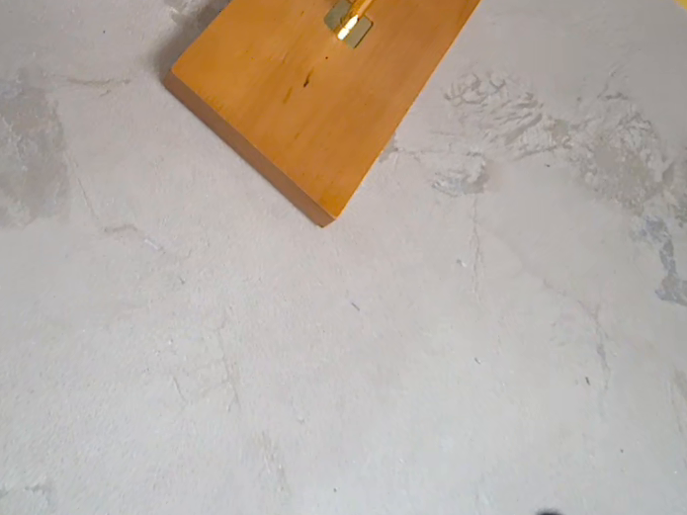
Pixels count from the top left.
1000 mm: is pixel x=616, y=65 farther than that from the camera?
No

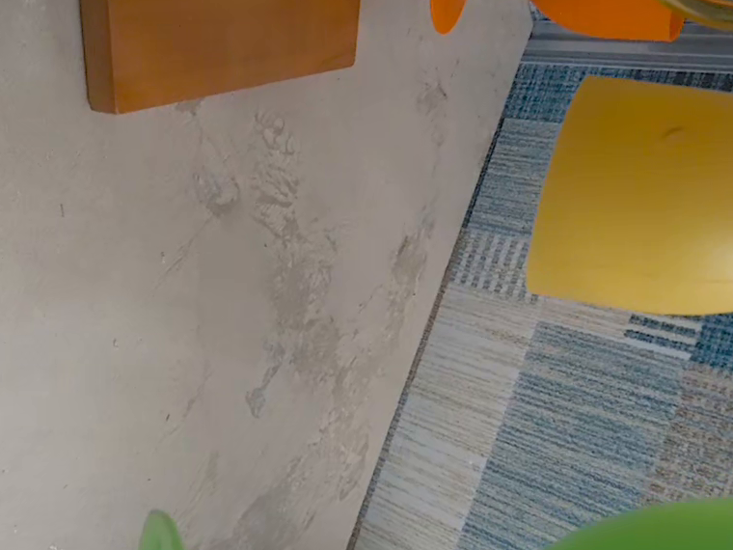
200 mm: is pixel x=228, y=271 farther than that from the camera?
Yes

